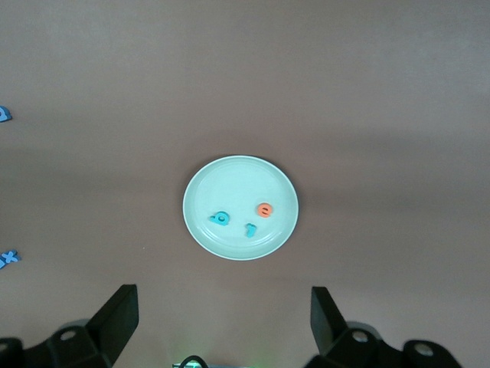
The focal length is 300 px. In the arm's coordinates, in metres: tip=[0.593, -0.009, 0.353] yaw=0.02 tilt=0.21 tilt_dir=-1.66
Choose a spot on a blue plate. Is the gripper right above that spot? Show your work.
Blue plate: at (228, 218)
Going straight down, the gripper lands at: (243, 152)
Gap right in the picture ≈ -0.027 m
Gap up in the picture ≈ -0.120 m
Picture right, in the arm's axes = (cos(yaw), sin(yaw)) = (cos(0.02), sin(0.02)) = (1.000, 0.020)
Picture up, in the arm's axes = (-sin(yaw), cos(yaw)) = (-0.020, 1.000)
Move = gap right × picture right + gap up × picture up = -0.027 × (1.000, 0.020) + (-0.120) × (-0.020, 1.000) = (-0.025, -0.121) m
New position = tip + move = (0.593, -0.009) + (-0.025, -0.121) = (0.568, -0.130) m
Length of the move = √((-0.025)² + (-0.121)²) = 0.124 m
Lined up (within 0.02 m)? 0.124 ≥ 0.02, so no
